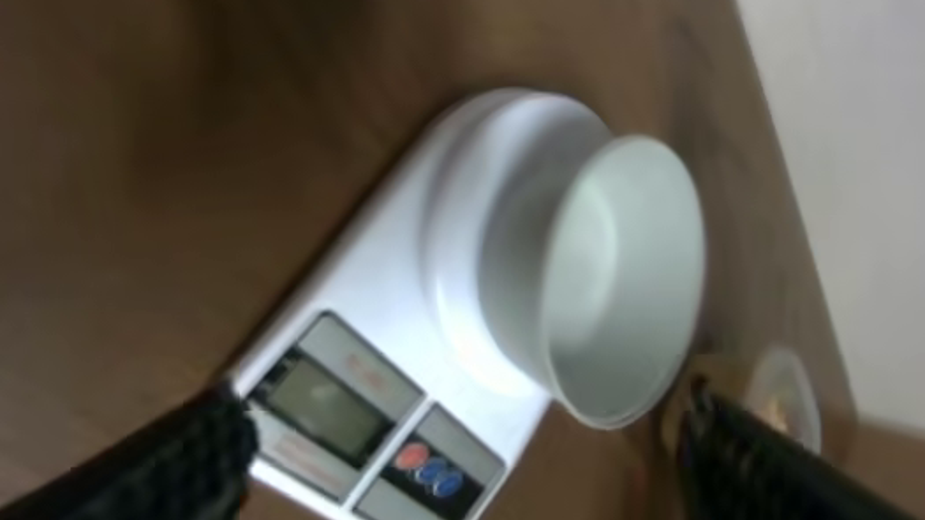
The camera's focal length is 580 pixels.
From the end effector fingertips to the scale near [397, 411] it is 0.156 m.
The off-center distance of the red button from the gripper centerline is 0.025 m to the left.
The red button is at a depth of 0.251 m.
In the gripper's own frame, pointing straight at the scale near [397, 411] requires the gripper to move down.
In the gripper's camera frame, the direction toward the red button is down.
